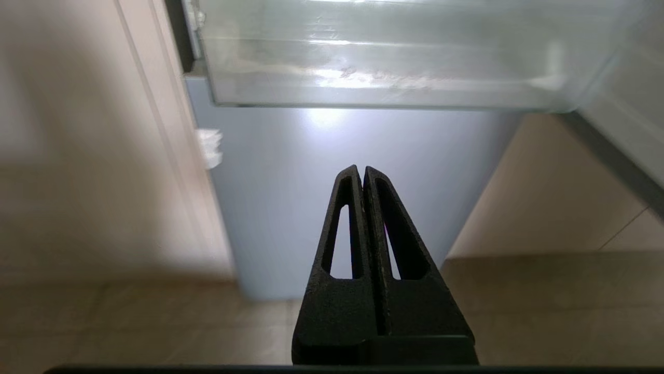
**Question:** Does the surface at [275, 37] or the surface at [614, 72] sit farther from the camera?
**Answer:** surface at [614, 72]

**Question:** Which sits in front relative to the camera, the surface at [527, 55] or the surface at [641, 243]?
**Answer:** surface at [527, 55]

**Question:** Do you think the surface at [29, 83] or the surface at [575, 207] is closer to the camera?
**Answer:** surface at [29, 83]

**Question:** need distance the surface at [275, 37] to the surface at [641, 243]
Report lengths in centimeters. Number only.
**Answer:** 153.4

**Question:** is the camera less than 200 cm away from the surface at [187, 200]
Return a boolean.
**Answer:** True

